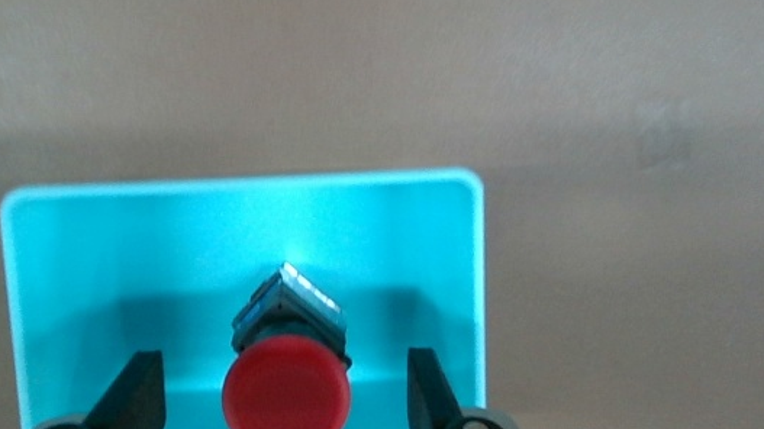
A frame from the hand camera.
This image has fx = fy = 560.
[request] What two moves in the plane normal to the approach direction would put the TCP in line with the red button at 284,393?
[reply] left 0.0cm, down 0.5cm
[request] What's the z-distance of the red button at 284,393 from the camera?
[reply] 16.2cm
